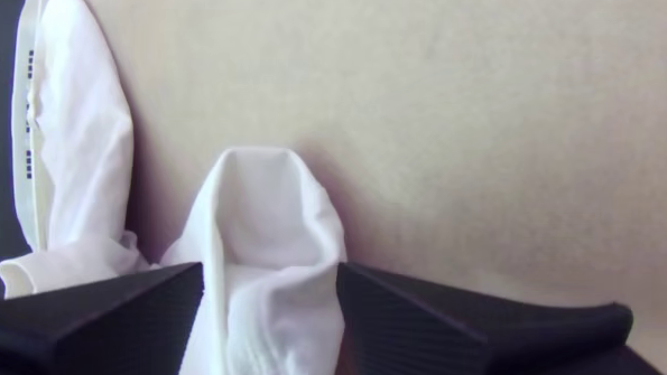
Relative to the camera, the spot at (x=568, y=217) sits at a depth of 4 in.
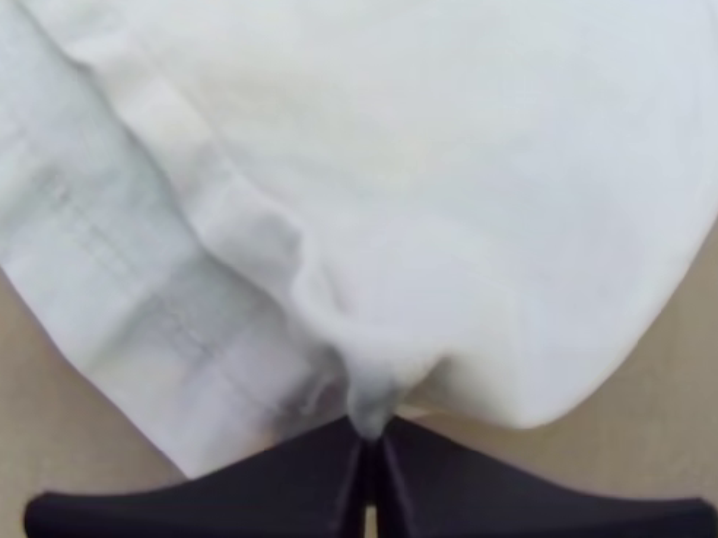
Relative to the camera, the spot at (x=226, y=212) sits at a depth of 5 in.
